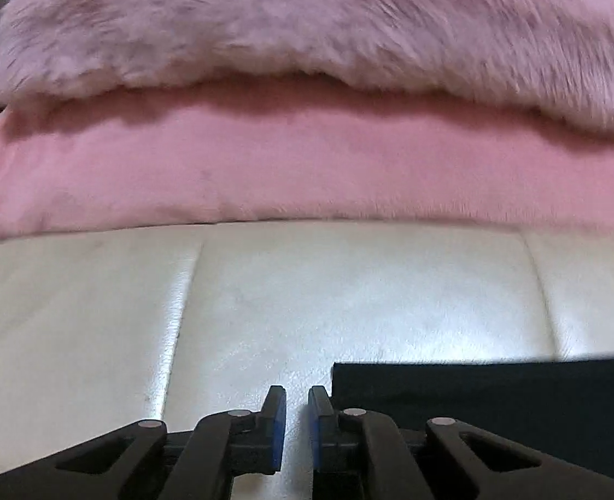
[request] Looking at this photo, is the surface at (62, 484) or the surface at (316, 227) farther from where the picture was taken?
[reply] The surface at (316, 227).
[request] Looking at this photo, is the surface at (468, 247) or the surface at (161, 47) farther from where the picture was taken?
[reply] The surface at (161, 47).
[request] Looking at this photo, is the surface at (566, 88) or the surface at (560, 304) farther from where the picture was taken?
[reply] The surface at (566, 88).
[request] How far off is the surface at (62, 484) from the surface at (566, 88)?
[reply] 366 millimetres.
[request] depth of the surface at (3, 223)
[reply] 278 millimetres.
[request] Taking depth into account, what's the distance between the surface at (3, 223) and the surface at (161, 47)?
[reply] 198 millimetres.
